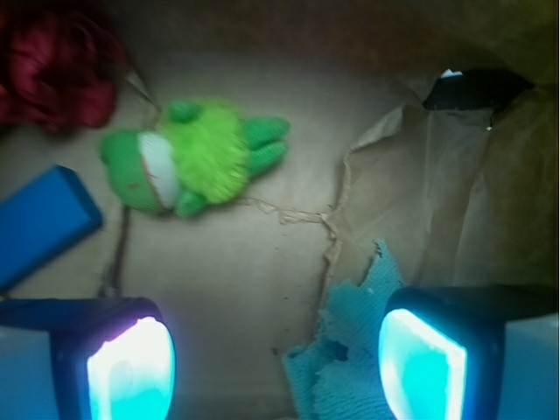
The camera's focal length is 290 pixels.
Q: Using column numbers that increase to the right, is the column of the blue block @ <51, 213> the smaller number compared with the green plush toy?
A: Yes.
Q: Which should a helper touch first if told to work through the objects from left to right in this photo, the blue block @ <51, 213> or the green plush toy?
A: The blue block.
